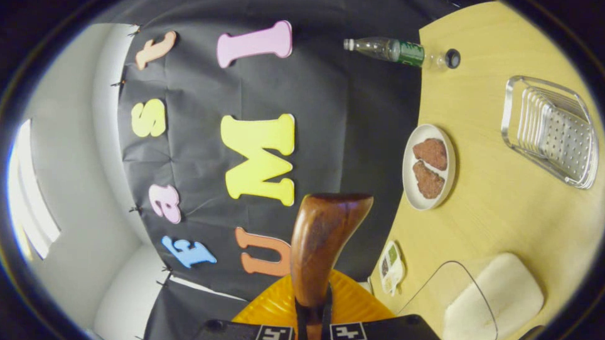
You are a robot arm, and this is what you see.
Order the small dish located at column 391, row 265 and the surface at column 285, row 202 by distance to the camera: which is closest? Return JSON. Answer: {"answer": "small dish located at column 391, row 265"}
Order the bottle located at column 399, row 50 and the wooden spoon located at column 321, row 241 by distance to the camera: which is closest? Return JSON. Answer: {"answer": "wooden spoon"}
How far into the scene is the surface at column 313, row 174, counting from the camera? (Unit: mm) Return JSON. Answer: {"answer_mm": 703}
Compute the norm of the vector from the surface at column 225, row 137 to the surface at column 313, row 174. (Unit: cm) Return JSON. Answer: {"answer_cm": 37.2}
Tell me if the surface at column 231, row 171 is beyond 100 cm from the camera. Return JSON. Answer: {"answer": false}
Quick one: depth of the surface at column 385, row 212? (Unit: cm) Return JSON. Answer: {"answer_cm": 69.0}
